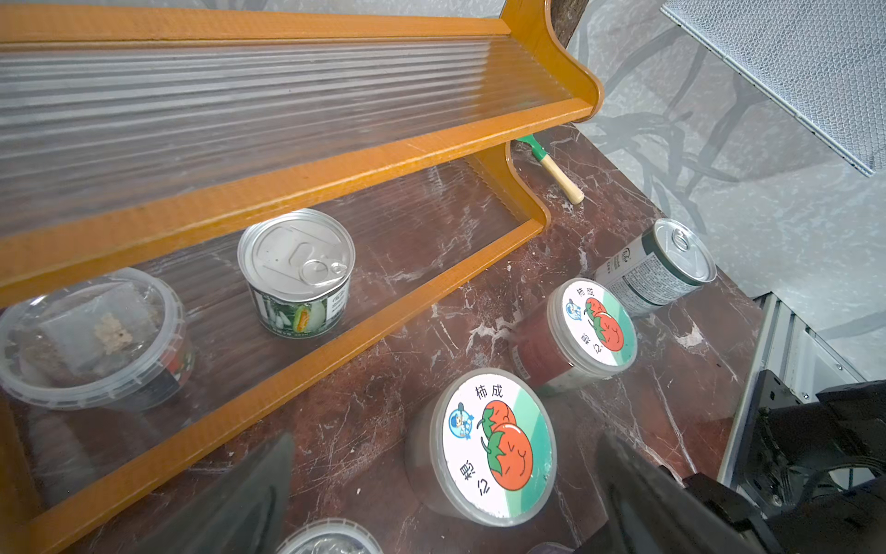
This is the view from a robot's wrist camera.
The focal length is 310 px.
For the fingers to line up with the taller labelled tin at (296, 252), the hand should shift 10.2 cm left.
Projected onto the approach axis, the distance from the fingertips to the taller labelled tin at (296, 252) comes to 14.1 cm.
